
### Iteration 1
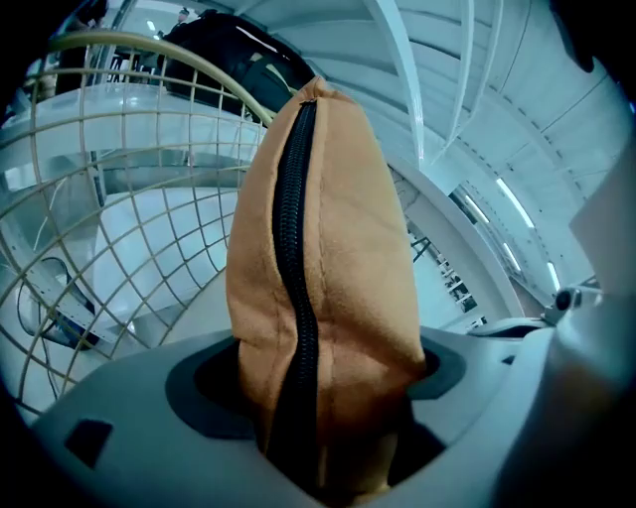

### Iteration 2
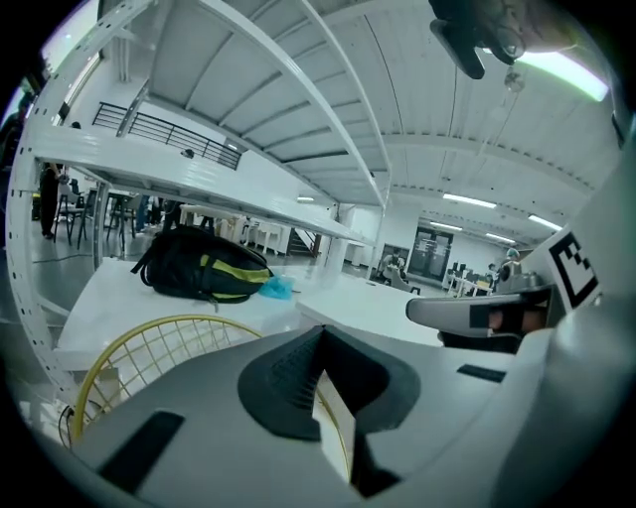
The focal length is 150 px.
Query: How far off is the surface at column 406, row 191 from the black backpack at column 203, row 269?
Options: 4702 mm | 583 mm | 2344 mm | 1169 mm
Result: 4702 mm
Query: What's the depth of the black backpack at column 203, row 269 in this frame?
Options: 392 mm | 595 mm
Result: 392 mm
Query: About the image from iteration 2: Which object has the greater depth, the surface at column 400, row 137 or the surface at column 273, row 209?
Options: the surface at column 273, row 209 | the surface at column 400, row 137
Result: the surface at column 400, row 137
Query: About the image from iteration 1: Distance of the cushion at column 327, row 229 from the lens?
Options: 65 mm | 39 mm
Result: 65 mm
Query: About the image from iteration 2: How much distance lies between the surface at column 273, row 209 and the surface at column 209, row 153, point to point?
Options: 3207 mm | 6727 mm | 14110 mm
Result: 6727 mm
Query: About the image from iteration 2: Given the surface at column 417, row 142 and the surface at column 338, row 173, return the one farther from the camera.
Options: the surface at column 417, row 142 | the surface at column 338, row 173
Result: the surface at column 417, row 142
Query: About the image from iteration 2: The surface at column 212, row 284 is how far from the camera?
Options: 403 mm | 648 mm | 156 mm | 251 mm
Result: 403 mm
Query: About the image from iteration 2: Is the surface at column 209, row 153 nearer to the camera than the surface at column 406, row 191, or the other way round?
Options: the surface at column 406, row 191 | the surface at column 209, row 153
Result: the surface at column 406, row 191
